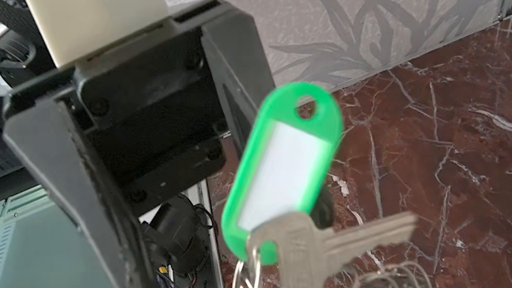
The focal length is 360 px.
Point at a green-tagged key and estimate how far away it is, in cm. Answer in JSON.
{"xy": [292, 144], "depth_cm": 9.8}
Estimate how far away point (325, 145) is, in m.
0.097
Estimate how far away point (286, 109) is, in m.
0.097
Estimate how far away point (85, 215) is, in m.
0.103
